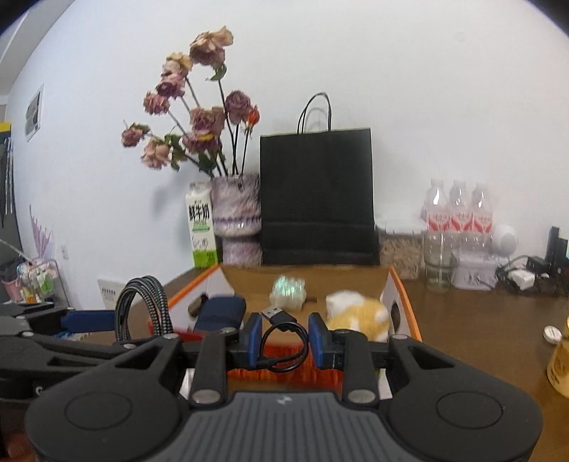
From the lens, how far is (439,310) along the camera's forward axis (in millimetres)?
414

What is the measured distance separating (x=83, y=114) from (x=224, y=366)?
4.606ft

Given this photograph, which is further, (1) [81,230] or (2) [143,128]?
(1) [81,230]

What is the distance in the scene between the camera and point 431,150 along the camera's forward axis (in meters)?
0.531

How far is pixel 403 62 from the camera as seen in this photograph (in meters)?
0.474

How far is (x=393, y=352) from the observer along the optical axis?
0.270 feet

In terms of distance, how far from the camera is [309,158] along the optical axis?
1.757 ft

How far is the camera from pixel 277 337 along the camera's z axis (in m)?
0.387

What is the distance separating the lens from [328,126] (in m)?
0.556

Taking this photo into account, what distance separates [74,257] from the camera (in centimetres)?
114.9

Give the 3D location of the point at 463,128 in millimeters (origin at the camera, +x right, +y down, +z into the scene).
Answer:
(436, -315, 482)

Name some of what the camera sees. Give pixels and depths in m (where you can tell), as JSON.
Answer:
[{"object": "pale crinkled packet", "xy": [288, 290], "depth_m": 0.438}, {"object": "dark blue case", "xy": [222, 313], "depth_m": 0.378}, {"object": "small black USB cable", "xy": [283, 338]}, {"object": "worktop", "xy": [480, 320], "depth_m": 0.358}]

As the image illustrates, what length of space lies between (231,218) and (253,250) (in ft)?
0.338

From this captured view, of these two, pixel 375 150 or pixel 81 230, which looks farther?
pixel 81 230

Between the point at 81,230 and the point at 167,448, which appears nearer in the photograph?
the point at 167,448

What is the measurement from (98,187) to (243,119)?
33.40 inches

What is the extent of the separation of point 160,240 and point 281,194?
21.22 inches

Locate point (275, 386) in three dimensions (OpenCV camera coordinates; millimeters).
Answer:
(-11, 153, 286)
